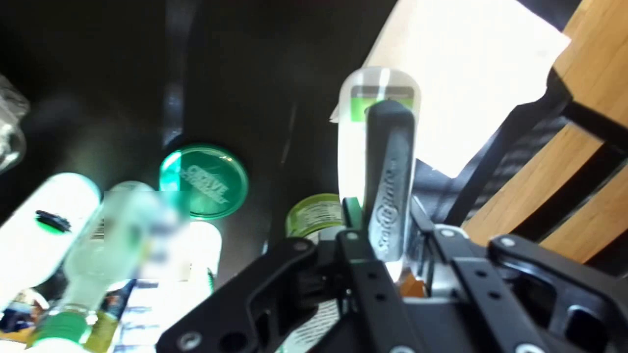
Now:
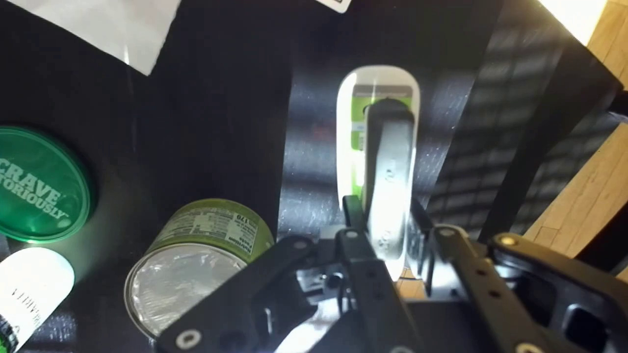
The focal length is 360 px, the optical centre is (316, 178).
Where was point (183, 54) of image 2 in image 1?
[330, 104]
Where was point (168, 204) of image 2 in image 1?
[295, 195]
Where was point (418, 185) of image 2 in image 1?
[455, 187]
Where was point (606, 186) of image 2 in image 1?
[543, 158]
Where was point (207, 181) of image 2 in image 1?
[324, 181]
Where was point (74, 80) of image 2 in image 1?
[254, 116]
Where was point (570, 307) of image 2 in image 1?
on the gripper
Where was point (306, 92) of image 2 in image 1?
hidden
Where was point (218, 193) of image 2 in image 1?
[329, 189]
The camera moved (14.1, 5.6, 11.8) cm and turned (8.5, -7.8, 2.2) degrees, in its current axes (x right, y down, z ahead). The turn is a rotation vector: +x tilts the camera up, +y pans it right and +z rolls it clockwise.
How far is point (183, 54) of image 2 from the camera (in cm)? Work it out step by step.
Same point in image 1: (330, 104)
Lens distortion: small
Corrected for the turn = (330, 104) rotated by (-8.5, 7.8, -2.2) degrees = (377, 156)
Parallax in x = 377 − 183 = 194 px
Pixels from centre = 377 − 316 = 61 px
Depth = (focal length × move right − pixels from centre × move ahead) / parallax = (360 × 14.1 − 61 × 11.8) / 194 = (5076 − 719.8) / 194 = 4356.2 / 194 = 22.5 cm
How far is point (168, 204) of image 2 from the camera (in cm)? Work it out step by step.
Same point in image 1: (295, 195)
Lens distortion: small
Corrected for the turn = (295, 195) rotated by (-8.5, 7.8, -2.2) degrees = (346, 249)
Parallax in x = 346 − 168 = 178 px
Pixels from centre = 346 − 316 = 30 px
Depth = (focal length × move right − pixels from centre × move ahead) / parallax = (360 × 14.1 − 30 × 11.8) / 178 = (5076 − 354) / 178 = 4722 / 178 = 26.5 cm
